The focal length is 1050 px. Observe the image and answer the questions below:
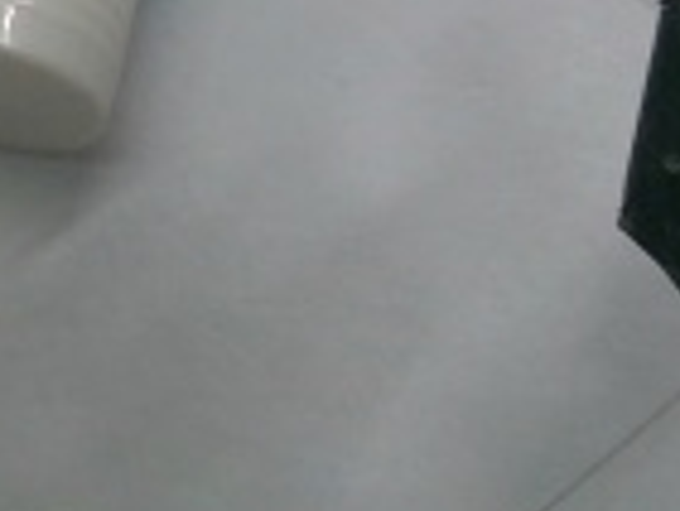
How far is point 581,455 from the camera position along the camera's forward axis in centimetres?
12.1

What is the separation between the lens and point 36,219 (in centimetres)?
12.4

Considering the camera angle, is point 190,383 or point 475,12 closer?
point 190,383

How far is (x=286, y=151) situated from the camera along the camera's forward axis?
130mm

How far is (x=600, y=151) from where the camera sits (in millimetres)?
135

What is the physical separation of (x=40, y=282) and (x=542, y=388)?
0.059m

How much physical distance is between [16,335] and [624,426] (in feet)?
0.227

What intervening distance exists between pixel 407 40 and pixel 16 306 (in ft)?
0.198

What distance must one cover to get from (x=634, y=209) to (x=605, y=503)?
0.033 metres

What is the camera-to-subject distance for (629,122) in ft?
0.449

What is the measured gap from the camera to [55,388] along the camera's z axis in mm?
117

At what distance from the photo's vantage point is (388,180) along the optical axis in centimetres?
13.1

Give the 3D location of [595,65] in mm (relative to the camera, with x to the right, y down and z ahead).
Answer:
(33, -25, 139)

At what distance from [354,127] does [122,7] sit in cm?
3.3

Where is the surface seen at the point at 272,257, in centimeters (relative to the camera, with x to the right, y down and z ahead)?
(-0.8, 0.0, 12.5)

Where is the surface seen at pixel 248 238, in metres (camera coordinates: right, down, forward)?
(-0.011, -0.002, 0.126)

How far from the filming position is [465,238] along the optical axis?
0.423 feet

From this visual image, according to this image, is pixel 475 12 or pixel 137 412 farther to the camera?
pixel 475 12

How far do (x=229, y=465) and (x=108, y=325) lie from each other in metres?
0.021

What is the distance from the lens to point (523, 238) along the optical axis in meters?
0.130
